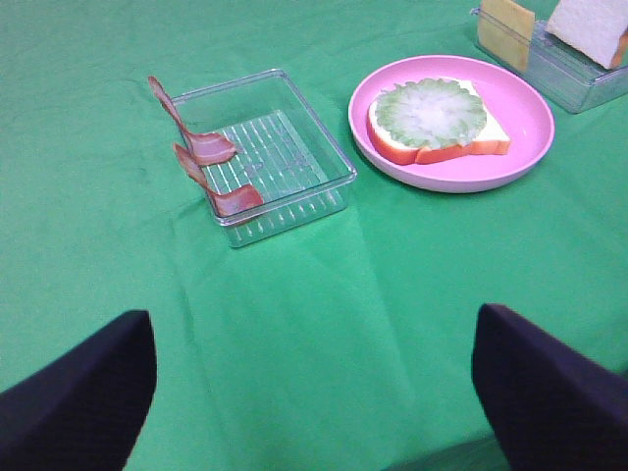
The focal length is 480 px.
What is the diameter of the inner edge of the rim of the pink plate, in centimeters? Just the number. 19.7
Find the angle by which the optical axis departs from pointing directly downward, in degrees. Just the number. 38
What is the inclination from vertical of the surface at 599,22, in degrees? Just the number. 9
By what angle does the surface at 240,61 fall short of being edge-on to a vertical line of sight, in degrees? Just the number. 90
